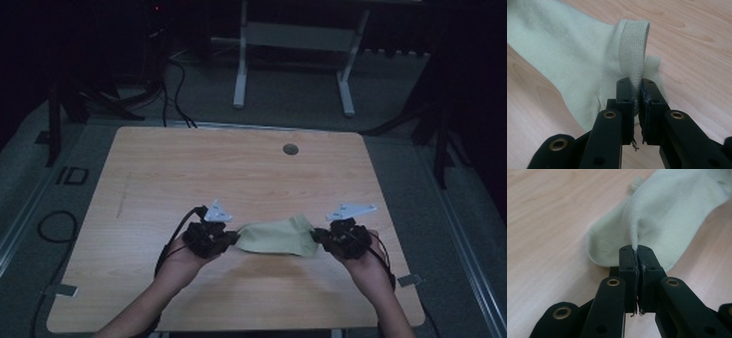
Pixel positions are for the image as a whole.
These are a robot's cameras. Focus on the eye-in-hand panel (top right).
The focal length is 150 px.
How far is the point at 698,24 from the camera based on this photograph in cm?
25.0

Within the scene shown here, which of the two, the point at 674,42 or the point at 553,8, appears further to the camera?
the point at 674,42

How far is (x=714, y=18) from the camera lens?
256 millimetres

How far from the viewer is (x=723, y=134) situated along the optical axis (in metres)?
0.181

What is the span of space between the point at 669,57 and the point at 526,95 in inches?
8.17

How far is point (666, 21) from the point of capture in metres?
0.255

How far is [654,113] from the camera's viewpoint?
0.075 m

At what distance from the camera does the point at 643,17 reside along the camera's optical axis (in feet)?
0.849

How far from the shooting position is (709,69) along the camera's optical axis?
21.7 cm

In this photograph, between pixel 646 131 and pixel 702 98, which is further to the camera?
pixel 702 98

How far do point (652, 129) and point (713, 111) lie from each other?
0.506 feet

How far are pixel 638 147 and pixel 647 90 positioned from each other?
11.3 cm

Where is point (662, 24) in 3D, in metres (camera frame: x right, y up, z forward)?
(0.072, 0.100, 0.252)

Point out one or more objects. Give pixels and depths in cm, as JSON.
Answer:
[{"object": "ribbed cuff", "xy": [632, 53], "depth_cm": 9.7}]

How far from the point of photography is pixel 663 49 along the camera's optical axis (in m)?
0.231

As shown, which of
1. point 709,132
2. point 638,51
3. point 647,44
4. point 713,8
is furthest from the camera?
point 713,8

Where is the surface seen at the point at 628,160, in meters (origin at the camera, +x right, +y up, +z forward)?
(0.011, -0.086, 0.171)

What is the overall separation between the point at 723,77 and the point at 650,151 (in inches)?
5.65
